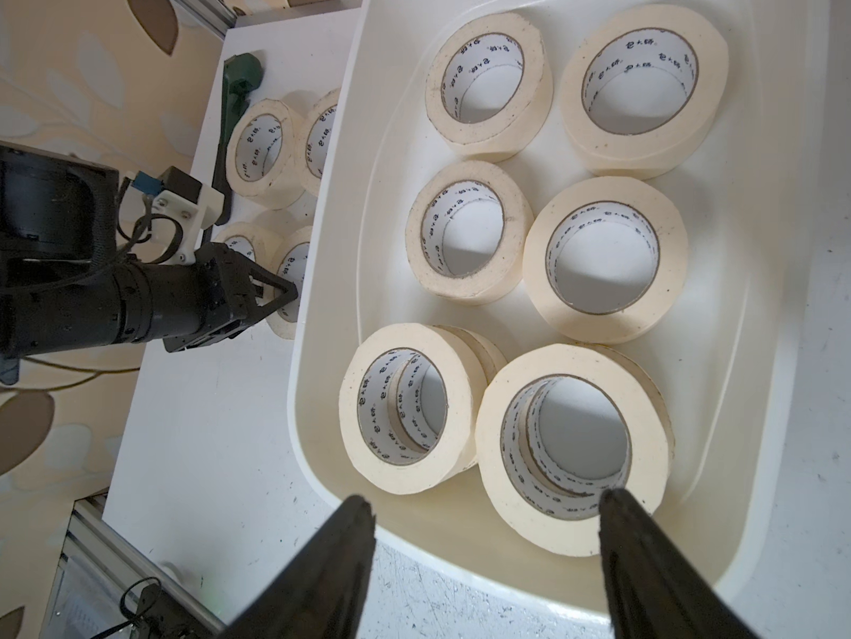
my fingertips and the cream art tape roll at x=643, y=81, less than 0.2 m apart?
no

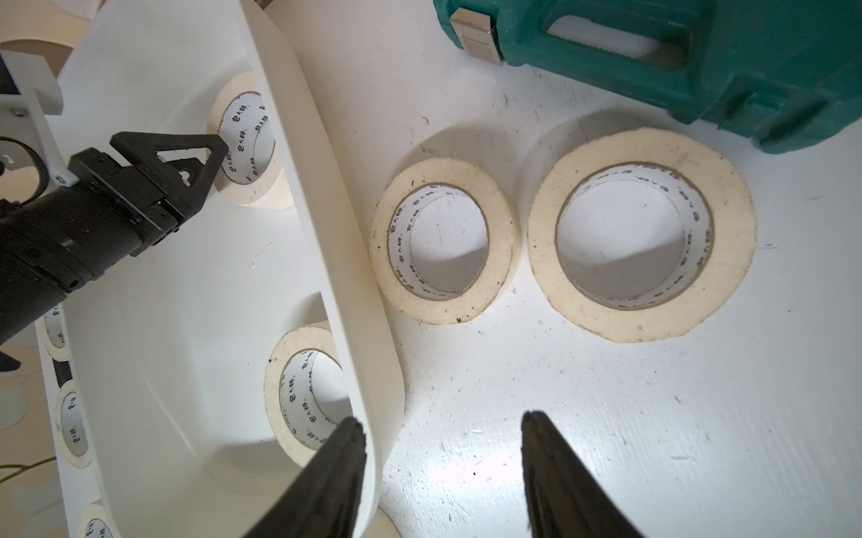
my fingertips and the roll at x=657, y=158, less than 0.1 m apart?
no

